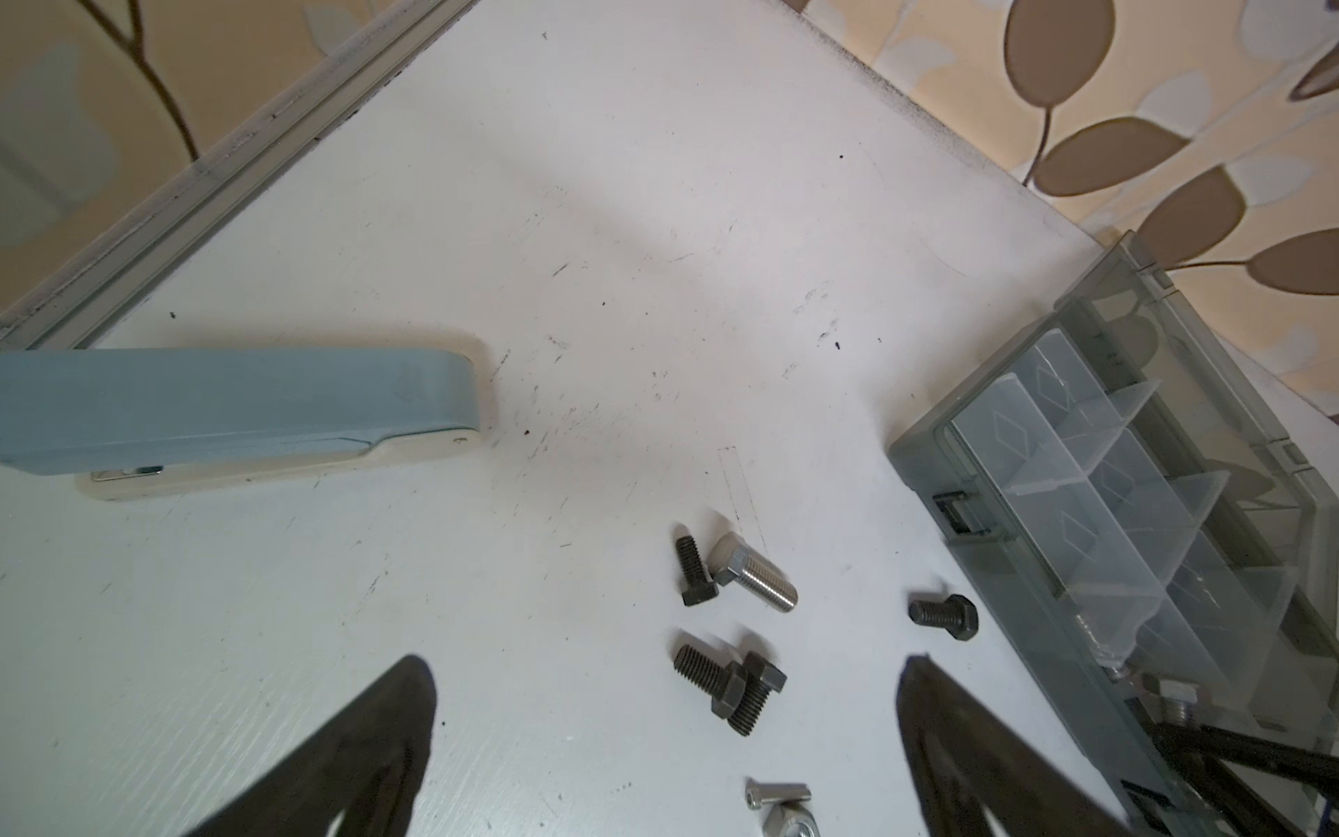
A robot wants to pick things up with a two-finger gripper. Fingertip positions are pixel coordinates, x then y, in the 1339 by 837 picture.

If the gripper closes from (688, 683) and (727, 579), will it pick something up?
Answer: No

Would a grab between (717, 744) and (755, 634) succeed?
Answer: Yes

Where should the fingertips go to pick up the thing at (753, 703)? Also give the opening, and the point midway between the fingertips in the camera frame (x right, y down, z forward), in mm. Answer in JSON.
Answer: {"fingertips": [[690, 737], [766, 626]], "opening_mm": 64, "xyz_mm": [32, 126, 242]}

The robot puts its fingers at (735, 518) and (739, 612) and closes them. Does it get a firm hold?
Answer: Yes

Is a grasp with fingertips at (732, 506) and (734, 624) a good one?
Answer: Yes

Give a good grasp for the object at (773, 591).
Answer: [[734, 614], [735, 515]]

